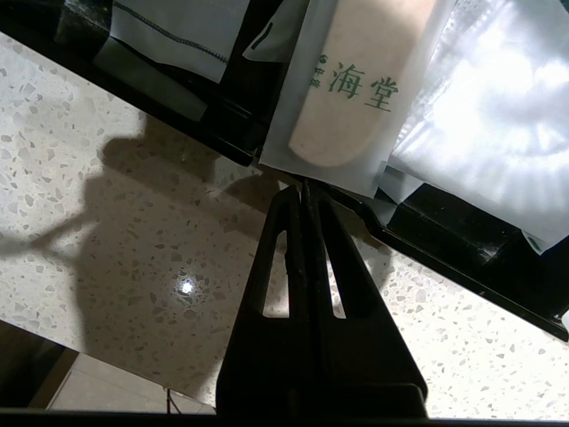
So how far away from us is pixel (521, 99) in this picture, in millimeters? 118 mm.
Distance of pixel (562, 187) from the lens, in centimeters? 12.3 cm.
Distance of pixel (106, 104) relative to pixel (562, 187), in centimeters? 16.0 cm.
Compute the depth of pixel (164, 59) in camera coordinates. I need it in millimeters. 129 mm.
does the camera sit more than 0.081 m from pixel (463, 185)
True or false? True.
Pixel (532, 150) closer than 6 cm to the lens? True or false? False.
